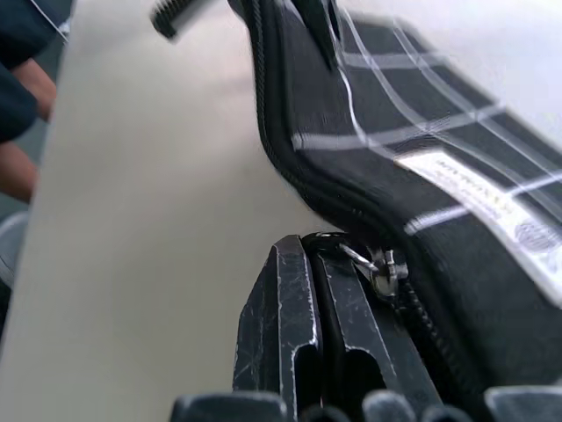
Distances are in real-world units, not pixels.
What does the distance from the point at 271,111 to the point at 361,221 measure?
0.117 ft

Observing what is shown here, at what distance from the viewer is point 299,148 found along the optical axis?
0.085 metres

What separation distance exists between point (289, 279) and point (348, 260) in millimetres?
15

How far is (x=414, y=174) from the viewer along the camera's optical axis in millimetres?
100

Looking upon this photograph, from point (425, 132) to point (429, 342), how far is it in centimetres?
8.2

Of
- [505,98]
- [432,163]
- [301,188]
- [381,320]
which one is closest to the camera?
[381,320]

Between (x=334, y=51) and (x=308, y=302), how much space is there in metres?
0.086

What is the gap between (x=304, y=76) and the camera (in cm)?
9.8

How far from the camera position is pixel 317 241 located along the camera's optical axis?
0.273 feet

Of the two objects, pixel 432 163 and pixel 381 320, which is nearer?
pixel 381 320

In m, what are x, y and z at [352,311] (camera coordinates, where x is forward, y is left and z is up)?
(0.062, -0.013, -0.018)

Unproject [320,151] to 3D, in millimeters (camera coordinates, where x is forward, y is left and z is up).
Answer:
(90, -11, 15)

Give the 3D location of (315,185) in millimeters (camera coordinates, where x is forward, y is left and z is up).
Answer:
(82, -9, 6)

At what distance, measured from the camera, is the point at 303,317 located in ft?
0.197

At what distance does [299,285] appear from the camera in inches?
2.60

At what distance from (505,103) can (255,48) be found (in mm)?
106

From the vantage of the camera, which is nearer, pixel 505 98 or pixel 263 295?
pixel 263 295

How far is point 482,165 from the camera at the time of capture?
0.115 meters

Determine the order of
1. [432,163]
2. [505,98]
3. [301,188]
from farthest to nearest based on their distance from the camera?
[505,98] → [432,163] → [301,188]

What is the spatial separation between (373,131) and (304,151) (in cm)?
4.0

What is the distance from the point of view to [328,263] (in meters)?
0.073

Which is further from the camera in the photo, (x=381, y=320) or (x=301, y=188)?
(x=301, y=188)

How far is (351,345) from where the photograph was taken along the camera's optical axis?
57 mm
